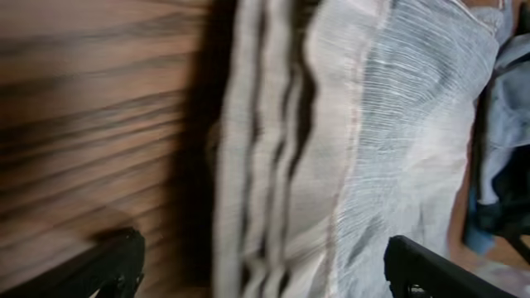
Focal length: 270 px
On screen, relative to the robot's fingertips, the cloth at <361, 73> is higher.
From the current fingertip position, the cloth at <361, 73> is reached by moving 4 centimeters to the right, 5 centimeters up and 3 centimeters forward.
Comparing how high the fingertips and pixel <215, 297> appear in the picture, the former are higher.
